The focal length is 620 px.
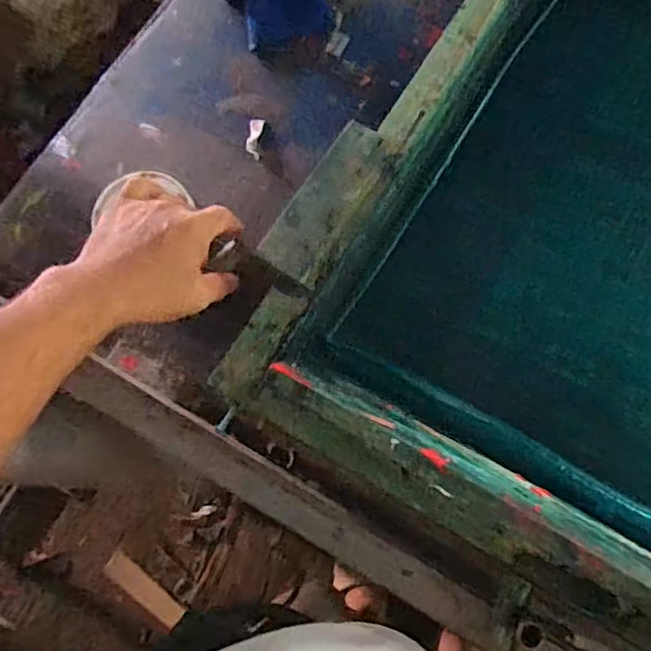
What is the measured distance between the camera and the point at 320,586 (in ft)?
4.617

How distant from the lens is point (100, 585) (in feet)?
5.091

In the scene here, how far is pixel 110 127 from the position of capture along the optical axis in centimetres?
70.1

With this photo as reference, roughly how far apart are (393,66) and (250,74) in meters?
0.153

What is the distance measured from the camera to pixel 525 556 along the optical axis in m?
0.462

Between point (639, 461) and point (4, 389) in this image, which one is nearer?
point (4, 389)

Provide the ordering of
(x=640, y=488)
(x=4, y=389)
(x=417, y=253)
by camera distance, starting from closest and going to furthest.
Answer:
(x=4, y=389) → (x=640, y=488) → (x=417, y=253)

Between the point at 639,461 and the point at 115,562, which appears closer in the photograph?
the point at 639,461

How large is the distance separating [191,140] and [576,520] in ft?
1.698

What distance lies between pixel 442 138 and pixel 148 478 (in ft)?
4.034

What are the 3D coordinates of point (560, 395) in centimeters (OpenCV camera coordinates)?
(21.3, 6.3, 52.7)

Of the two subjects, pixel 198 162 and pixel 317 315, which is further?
pixel 198 162

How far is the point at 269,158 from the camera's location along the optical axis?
2.119 ft

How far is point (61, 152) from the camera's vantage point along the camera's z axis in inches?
27.21

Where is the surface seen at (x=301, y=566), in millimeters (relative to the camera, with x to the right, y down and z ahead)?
(-41, 554, 1445)

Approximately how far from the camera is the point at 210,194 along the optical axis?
63.8 cm

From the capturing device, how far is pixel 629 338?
525 millimetres

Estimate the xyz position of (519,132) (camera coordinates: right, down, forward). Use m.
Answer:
(0.204, -0.199, 0.617)

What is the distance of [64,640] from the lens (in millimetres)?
1550

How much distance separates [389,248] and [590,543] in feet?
1.049

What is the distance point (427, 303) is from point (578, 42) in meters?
0.328

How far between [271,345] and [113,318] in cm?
12.6

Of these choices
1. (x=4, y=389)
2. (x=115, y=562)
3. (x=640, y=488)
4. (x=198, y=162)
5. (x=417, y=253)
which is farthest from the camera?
(x=115, y=562)
